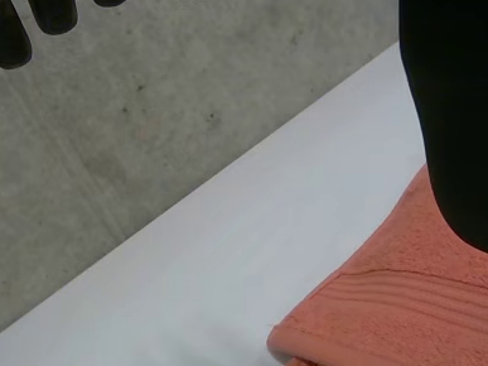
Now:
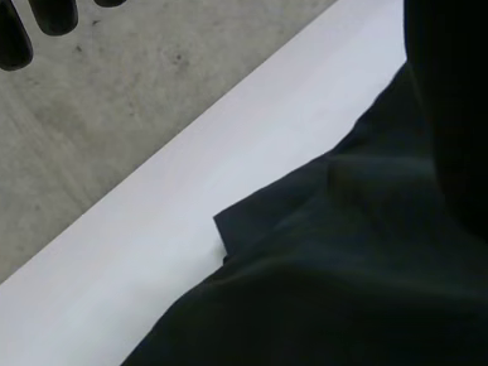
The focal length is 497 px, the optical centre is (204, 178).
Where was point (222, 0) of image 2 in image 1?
[257, 64]
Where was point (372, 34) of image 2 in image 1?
[372, 117]
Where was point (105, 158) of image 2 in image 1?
[140, 201]
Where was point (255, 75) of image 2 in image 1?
[279, 133]
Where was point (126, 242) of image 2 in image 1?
[135, 285]
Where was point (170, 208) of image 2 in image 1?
[173, 261]
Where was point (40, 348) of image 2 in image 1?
[58, 362]
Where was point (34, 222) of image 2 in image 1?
[78, 251]
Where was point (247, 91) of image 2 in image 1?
[267, 151]
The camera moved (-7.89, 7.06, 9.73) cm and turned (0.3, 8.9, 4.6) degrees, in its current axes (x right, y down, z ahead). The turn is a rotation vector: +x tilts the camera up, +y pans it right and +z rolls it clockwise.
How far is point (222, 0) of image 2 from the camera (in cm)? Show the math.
Same point in image 1: (257, 64)
Lens distortion: small
Without the rotation = (257, 64) rotated by (-0.3, -8.9, -4.6) degrees = (170, 66)
Disparity in y = 66 - 0 = 66 px
Pixels from centre = 66 - 178 = -112 px
Depth = (focal length * move down - pixels from centre * move ahead) / disparity = (497 * 7.06 - (-112) * 9.73) / 66 = (3508.82 - (-1089.76)) / 66 = 4598.58 / 66 = 69.7 cm
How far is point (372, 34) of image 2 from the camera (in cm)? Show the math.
Same point in image 1: (372, 117)
Lens distortion: small
Without the rotation = (372, 117) rotated by (-0.3, -8.9, -4.6) degrees = (285, 112)
Disparity in x = 285 - 372 = -87 px
Pixels from centre = 285 - 204 = 81 px
Depth = (focal length * move right - pixels from centre * move ahead) / disparity = (497 * (-7.89) - 81 * 9.73) / (-87) = (-3921.33 - 788.13) / (-87) = -4709.46 / (-87) = 54.1 cm
